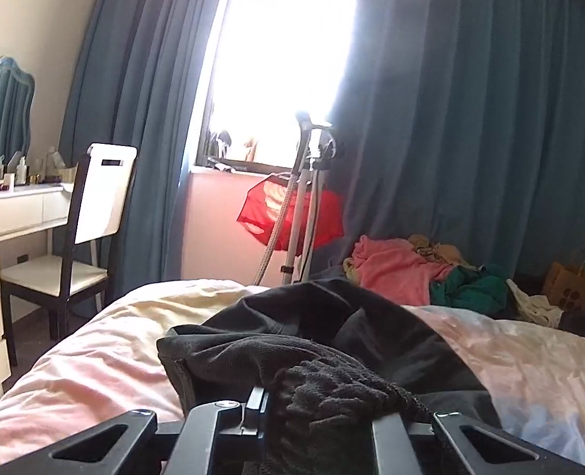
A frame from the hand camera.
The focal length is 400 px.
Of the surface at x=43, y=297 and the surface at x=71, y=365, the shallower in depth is the surface at x=71, y=365.
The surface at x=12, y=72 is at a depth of 137 cm.
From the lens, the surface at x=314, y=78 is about 204 cm away.
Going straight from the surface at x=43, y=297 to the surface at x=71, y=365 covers 112 cm.
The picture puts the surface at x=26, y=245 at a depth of 175 cm.
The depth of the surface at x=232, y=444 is 9 cm.
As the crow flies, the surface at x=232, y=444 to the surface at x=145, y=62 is 226 cm.
